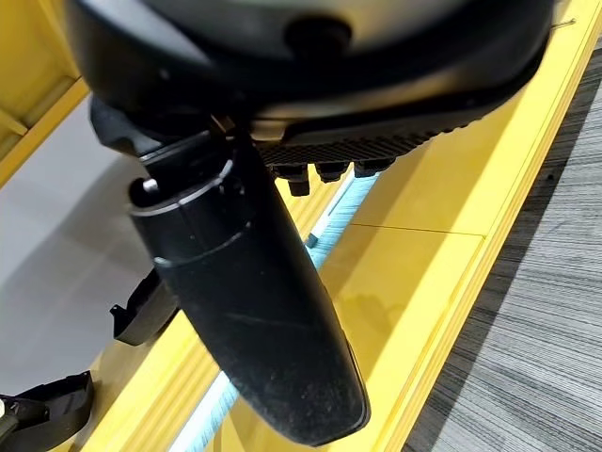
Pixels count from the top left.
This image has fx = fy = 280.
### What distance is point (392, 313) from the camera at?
604 millimetres

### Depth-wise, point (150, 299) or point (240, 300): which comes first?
Point (240, 300)

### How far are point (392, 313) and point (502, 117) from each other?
562 millimetres

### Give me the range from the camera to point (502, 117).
712 millimetres

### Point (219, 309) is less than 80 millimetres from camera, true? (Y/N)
Y

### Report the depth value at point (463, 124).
65 millimetres

